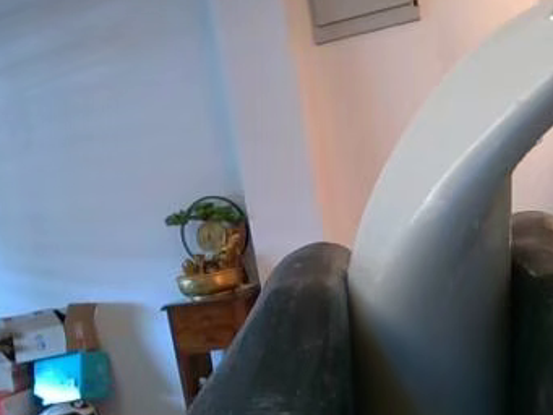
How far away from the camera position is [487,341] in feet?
0.230

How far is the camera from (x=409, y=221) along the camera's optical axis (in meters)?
0.071

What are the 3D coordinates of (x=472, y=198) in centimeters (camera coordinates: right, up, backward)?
(2.1, 0.1, -6.8)

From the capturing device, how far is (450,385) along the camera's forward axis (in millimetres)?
71

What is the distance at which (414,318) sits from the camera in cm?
6.9

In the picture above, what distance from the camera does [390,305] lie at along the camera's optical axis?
0.071m

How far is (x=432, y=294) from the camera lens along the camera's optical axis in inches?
2.69

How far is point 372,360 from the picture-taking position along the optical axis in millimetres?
74

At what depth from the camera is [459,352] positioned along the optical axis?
0.070m

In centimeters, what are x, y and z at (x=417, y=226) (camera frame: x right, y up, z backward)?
(1.5, -0.2, -6.9)

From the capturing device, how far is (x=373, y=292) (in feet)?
0.239

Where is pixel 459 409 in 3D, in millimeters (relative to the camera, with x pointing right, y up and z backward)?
(21, -23, -72)
